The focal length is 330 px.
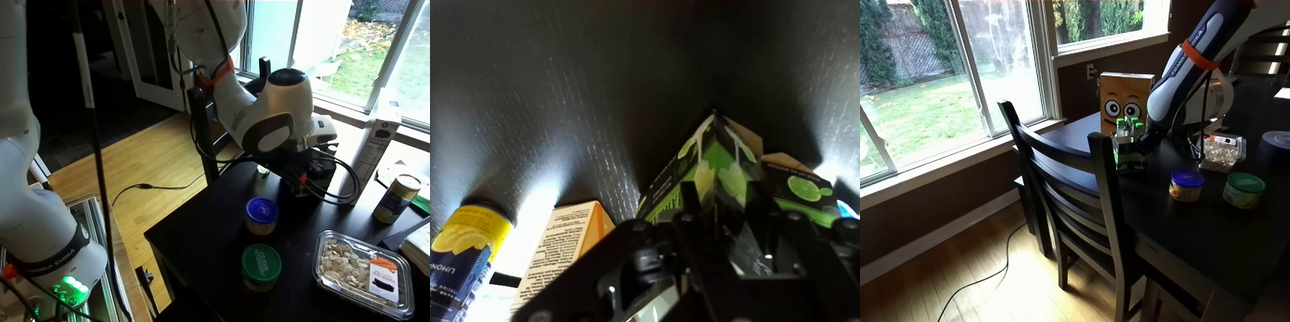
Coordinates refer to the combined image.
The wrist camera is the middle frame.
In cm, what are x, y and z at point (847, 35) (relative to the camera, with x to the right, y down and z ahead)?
(11.6, -7.2, 18.2)

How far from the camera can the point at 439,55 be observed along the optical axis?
8.93 inches

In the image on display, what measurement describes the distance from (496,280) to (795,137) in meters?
0.35

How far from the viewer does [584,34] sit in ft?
0.67

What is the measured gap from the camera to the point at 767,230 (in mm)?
136

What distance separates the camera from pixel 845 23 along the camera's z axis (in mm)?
179

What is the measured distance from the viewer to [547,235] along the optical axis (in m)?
0.28

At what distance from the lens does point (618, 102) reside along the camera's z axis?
0.23 m

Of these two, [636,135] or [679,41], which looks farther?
[636,135]

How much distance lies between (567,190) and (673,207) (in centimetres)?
13.6

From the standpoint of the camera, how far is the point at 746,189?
0.563 ft

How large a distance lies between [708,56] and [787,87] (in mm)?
56

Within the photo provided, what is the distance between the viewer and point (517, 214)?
1.074 ft

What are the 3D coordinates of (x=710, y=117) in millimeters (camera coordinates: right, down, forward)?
(45, -29, 219)

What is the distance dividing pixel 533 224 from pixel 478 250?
0.200 feet

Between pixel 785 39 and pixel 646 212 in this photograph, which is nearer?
pixel 785 39

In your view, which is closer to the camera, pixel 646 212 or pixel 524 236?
pixel 646 212
